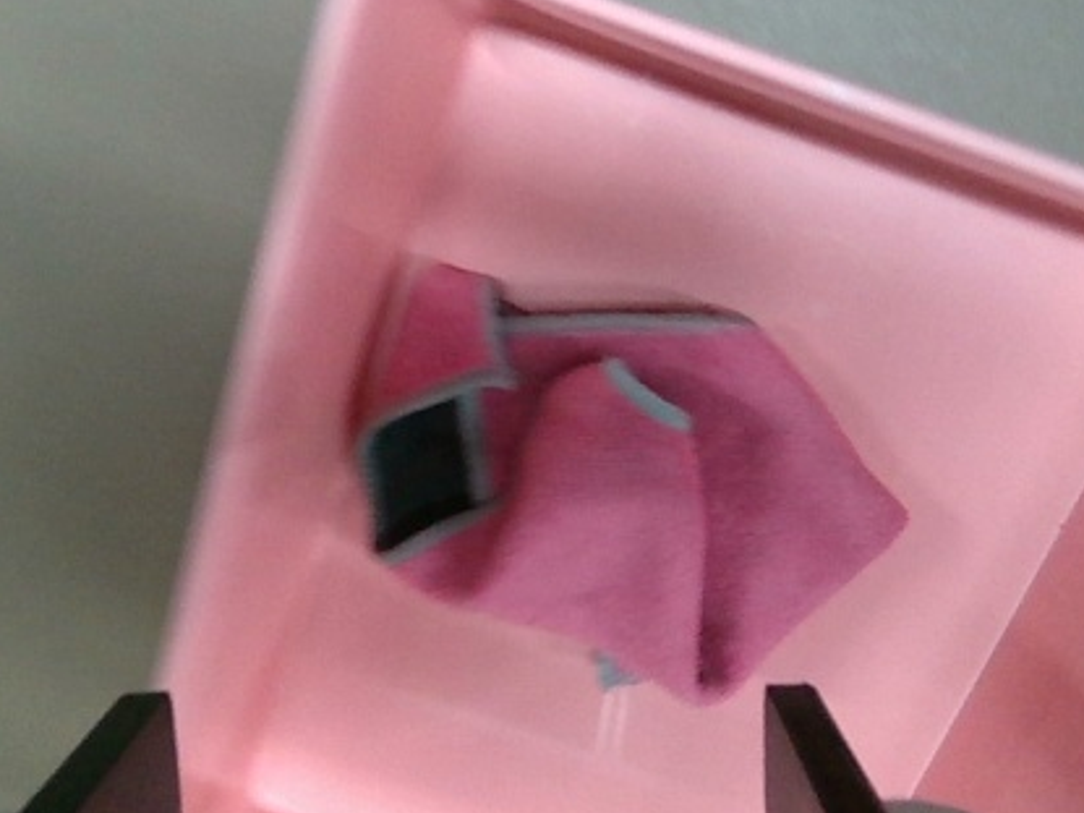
Grasp planning: width of the cloth? (in mm) Digits only.

104

How long do you think the cloth is? (in mm) Digits only.

160

